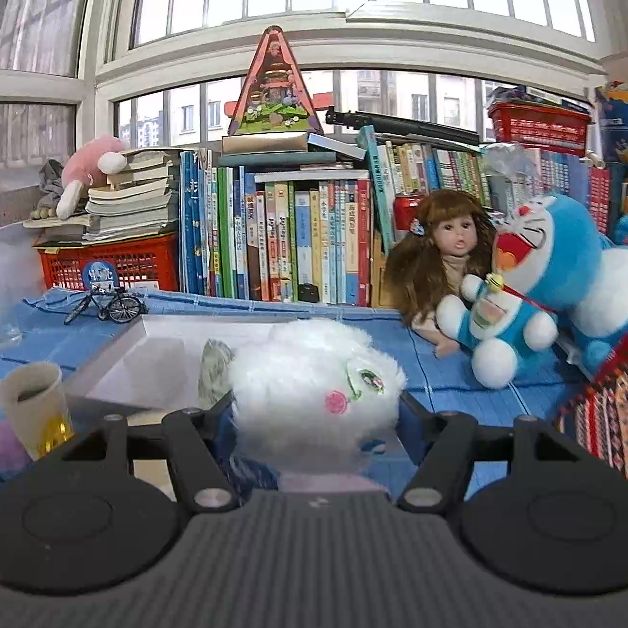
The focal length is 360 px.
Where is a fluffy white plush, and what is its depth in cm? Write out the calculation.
Location: (311, 377)
Edge pixels: (233, 396), (399, 396)
Apparent size = 399 - 233 = 166 px
Physical size ≈ 5.9 cm
Distance from the camera = focal length × physical size / apparent size = 360 × 5.9 / 166 = 12.8 cm
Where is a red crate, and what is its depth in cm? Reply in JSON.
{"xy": [120, 264], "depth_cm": 63.8}
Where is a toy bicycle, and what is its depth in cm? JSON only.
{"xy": [106, 305], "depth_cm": 61.4}
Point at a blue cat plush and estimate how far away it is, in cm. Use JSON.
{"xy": [531, 290], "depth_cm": 35.4}
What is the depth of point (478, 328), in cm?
41.0
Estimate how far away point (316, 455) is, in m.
0.119
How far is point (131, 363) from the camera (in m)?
0.437
